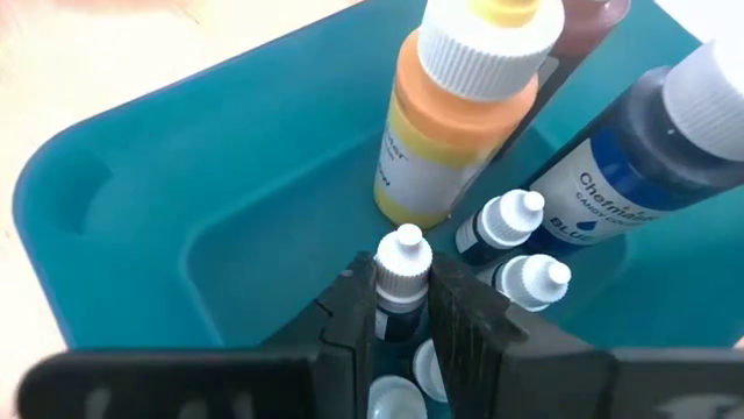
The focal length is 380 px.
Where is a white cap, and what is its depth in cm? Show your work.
Position in the image: (703, 85)
Edges: (703, 45), (703, 148)
Apparent size = 148 - 45 = 103 px
Physical size: about 2.2 cm
Distance = focal length * physical size / apparent size = 380 * 2.2 / 103 = 8.1 cm
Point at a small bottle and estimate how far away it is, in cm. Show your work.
Position in the image: (505, 221)
Edges: (485, 206), (518, 245)
Apparent size = sqrt((518 - 485)^2 + (245 - 206)^2) = 51 px
Physical size: about 1.6 cm
Distance = focal length * physical size / apparent size = 380 * 1.6 / 51 = 11.9 cm
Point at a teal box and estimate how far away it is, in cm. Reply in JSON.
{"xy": [194, 210], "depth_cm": 14.1}
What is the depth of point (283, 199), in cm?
15.7
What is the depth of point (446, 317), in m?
0.085
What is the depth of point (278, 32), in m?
0.187
